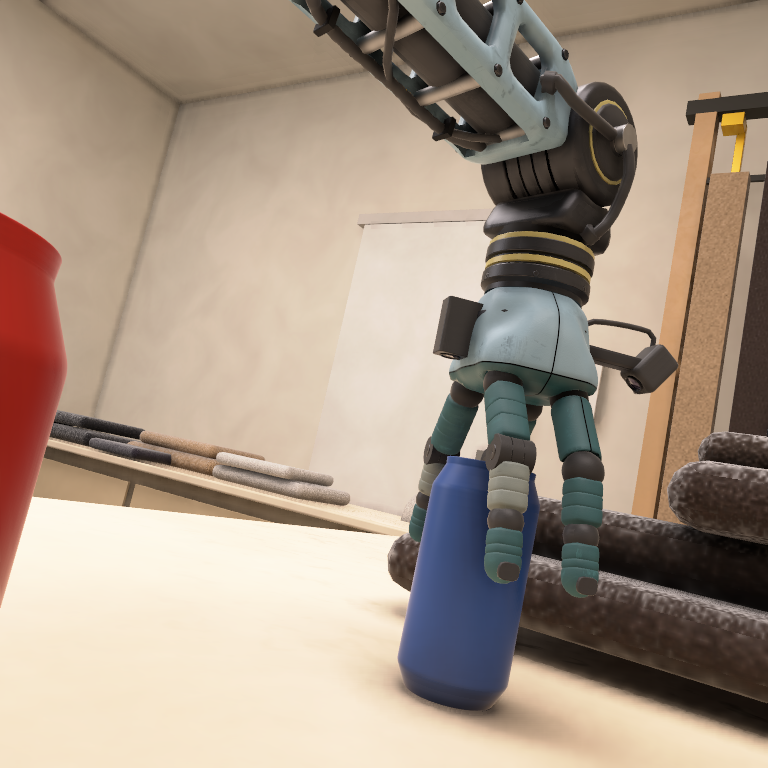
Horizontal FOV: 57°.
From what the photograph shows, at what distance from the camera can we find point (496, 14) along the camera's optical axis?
32.5cm

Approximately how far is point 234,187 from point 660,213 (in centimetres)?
225.1

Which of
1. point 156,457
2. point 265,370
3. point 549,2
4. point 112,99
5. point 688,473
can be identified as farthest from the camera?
point 112,99

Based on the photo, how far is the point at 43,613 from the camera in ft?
1.14

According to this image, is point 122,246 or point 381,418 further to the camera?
point 122,246

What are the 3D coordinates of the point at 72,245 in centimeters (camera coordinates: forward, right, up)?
(374.8, -166.9, 74.2)

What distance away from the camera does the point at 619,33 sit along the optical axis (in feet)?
9.11

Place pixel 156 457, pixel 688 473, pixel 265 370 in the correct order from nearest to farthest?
pixel 688 473 → pixel 156 457 → pixel 265 370

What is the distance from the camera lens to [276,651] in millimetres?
371

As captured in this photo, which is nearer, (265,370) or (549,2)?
(549,2)

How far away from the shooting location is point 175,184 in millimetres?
4069

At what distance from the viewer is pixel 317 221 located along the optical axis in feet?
11.16

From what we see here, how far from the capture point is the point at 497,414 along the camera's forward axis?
330 mm

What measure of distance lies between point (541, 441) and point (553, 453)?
0.209 feet

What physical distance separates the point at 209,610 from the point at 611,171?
1.137ft

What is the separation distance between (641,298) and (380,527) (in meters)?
1.31

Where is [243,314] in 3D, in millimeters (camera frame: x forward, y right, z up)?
(3519, -707, 350)

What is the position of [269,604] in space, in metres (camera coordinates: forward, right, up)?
(0.490, -0.080, -0.154)

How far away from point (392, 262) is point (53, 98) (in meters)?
2.05

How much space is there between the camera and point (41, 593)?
385mm

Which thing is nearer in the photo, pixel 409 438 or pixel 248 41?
pixel 409 438

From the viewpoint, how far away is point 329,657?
15.07 inches

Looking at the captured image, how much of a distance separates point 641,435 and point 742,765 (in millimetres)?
2139
